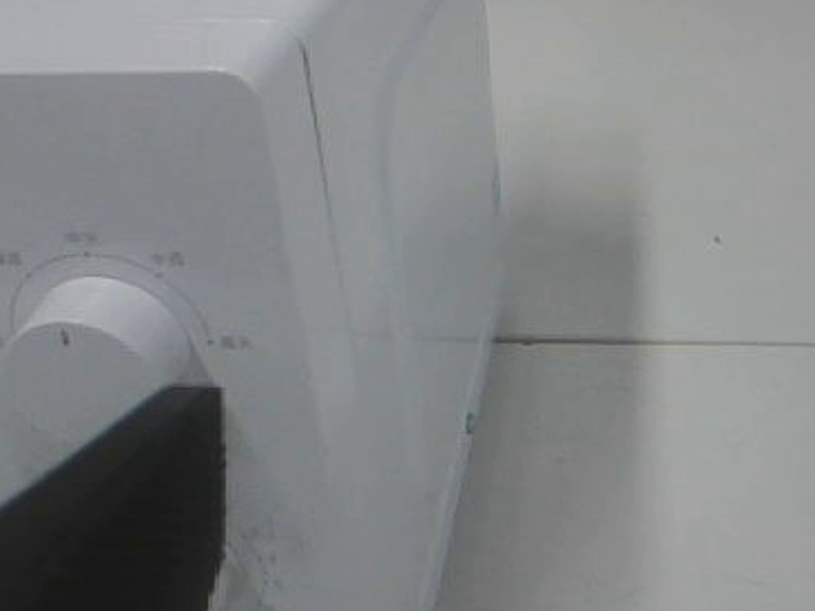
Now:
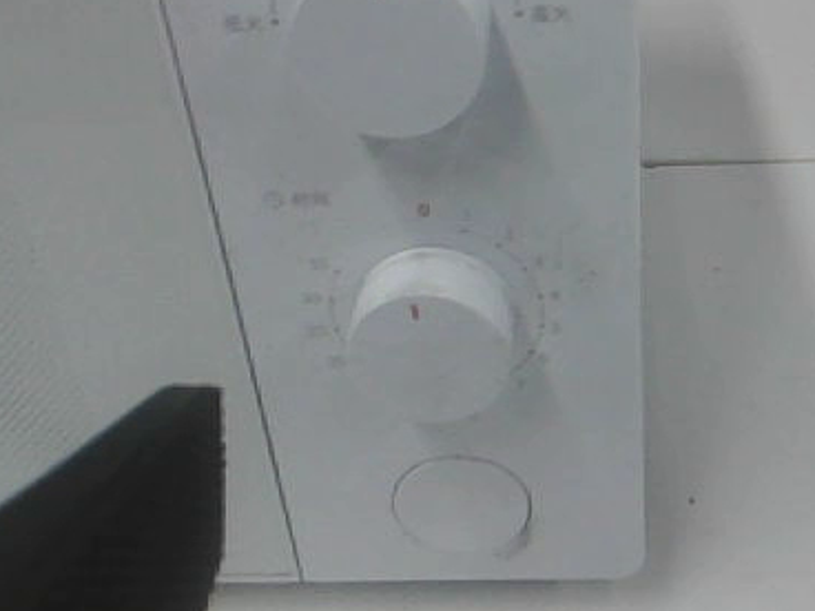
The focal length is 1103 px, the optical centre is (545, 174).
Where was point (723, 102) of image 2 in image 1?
[613, 276]
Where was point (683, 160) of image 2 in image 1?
[560, 338]
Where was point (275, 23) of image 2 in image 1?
[15, 341]
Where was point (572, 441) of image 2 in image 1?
out of view
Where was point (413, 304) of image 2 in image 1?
hidden
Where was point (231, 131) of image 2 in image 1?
out of view
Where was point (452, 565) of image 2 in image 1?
out of view
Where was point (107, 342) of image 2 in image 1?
out of view
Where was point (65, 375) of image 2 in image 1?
out of view
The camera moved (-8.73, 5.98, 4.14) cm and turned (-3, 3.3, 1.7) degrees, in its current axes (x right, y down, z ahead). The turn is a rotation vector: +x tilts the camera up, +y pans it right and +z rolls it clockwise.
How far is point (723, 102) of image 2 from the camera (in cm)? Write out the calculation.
In image 1: (613, 276)
Lens distortion: small
Corrected for the turn = (613, 276) rotated by (3, -3.3, -1.7) degrees = (551, 217)
Disparity in x = 551 - 723 = -172 px
Pixels from centre = 551 - 545 = 6 px
Depth = (focal length × move right - pixels from centre × move ahead) / disparity = (1103 × (-8.73) - 6 × 4.14) / (-172) = (-9629.19 - 24.84) / (-172) = -9654.03 / (-172) = 56.1 cm
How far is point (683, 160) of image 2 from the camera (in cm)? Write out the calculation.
In image 1: (560, 338)
Lens distortion: small
Corrected for the turn = (560, 338) rotated by (3, -3.3, -1.7) degrees = (501, 280)
Disparity in x = 501 - 683 = -182 px
Pixels from centre = 501 - 545 = -44 px
Depth = (focal length × move right - pixels from centre × move ahead) / disparity = (1103 × (-8.73) - (-44) × 4.14) / (-182) = (-9629.19 - (-182.16)) / (-182) = -9447.03 / (-182) = 51.9 cm
